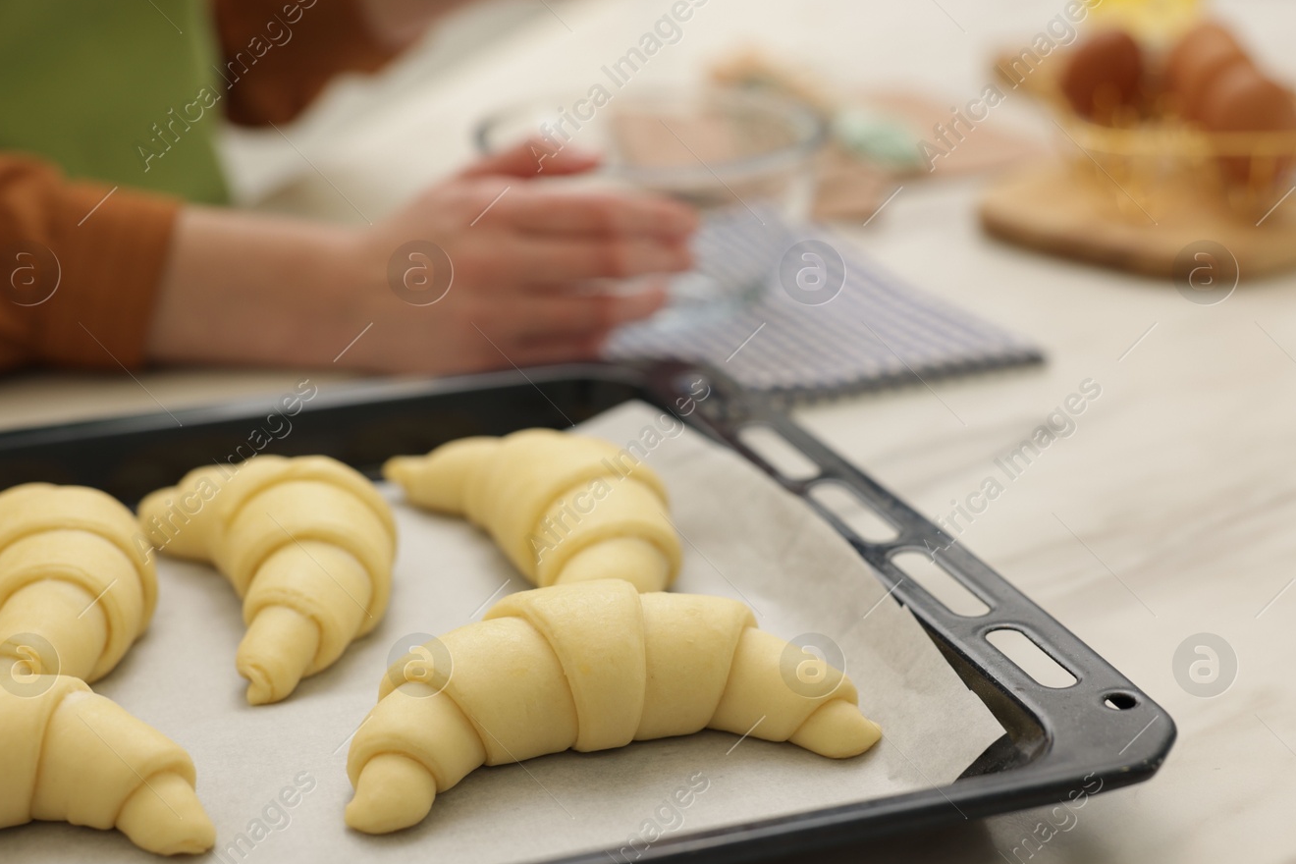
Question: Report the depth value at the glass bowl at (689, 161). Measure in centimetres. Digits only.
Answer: 93.5

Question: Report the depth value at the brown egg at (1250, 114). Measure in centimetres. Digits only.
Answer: 88.9

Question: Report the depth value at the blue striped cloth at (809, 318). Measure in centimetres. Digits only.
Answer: 86.5

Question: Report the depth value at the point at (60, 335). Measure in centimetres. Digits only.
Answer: 80.9

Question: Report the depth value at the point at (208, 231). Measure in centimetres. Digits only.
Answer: 81.4

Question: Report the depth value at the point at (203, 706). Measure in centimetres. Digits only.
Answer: 62.0

